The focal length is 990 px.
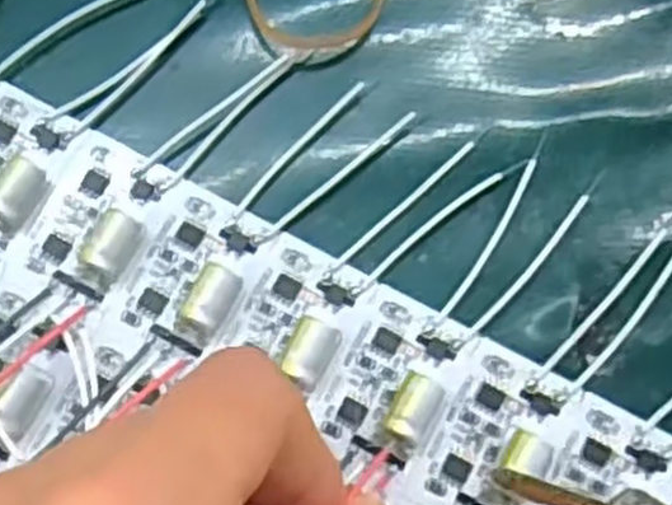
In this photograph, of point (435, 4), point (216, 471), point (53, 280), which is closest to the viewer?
point (216, 471)

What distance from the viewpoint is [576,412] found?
0.197 meters

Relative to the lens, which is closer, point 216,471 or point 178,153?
point 216,471

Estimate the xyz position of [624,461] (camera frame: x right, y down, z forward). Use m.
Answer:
(0.056, 0.040, 0.195)

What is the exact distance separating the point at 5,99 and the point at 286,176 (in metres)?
0.062

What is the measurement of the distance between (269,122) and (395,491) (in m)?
0.080

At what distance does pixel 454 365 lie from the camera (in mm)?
198

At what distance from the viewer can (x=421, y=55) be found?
21.6 cm

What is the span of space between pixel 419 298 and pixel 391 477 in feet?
0.118

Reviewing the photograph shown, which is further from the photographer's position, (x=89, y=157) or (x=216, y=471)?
(x=89, y=157)

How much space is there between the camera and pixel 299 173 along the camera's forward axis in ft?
0.677

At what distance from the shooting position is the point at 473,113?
0.696 feet

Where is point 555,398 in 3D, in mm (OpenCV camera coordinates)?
(43, 29, 198)

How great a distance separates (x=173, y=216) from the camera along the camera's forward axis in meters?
0.202

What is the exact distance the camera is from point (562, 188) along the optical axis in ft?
0.686

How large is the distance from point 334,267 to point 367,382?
0.079 ft

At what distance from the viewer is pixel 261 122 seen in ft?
0.692

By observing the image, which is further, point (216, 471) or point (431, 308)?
point (431, 308)

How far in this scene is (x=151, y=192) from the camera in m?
0.203

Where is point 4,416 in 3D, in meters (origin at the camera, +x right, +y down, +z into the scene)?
(-0.062, 0.031, 0.182)

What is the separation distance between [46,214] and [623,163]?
12.1 centimetres

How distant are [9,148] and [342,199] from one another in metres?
0.070

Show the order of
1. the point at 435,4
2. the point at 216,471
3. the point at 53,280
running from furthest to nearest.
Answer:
the point at 435,4
the point at 53,280
the point at 216,471
